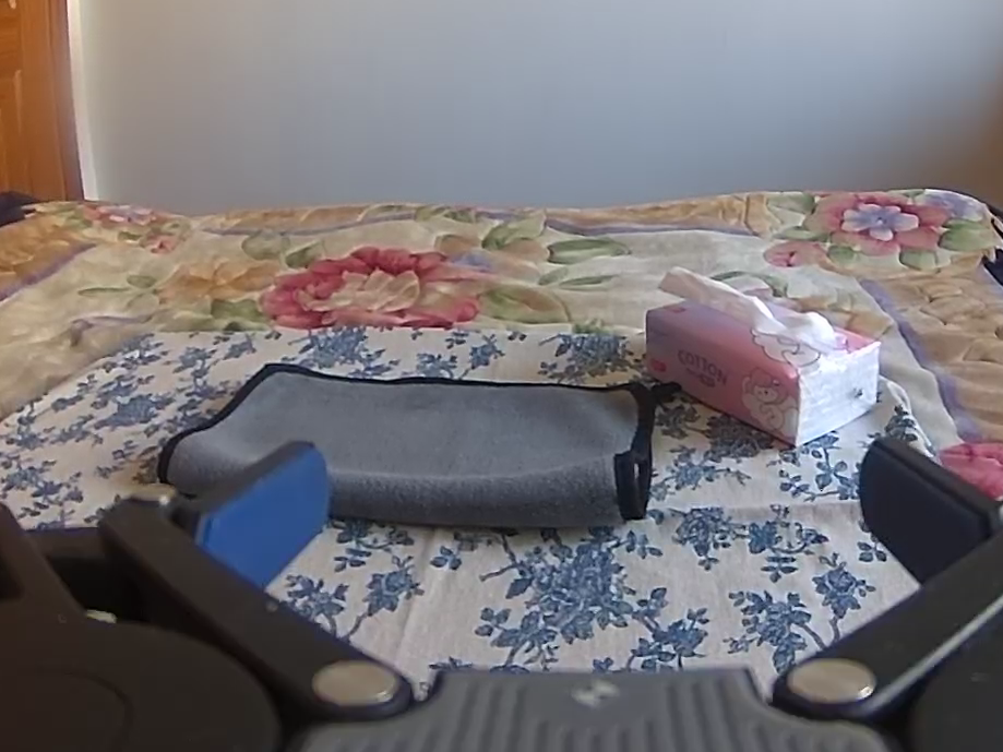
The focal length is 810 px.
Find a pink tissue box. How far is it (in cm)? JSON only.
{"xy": [778, 385], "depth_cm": 50.7}
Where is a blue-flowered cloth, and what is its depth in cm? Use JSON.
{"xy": [754, 562], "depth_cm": 39.6}
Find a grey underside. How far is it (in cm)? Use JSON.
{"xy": [415, 454], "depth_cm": 48.9}
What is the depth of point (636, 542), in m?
0.417
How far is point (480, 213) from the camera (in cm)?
110.5
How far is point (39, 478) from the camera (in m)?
0.437
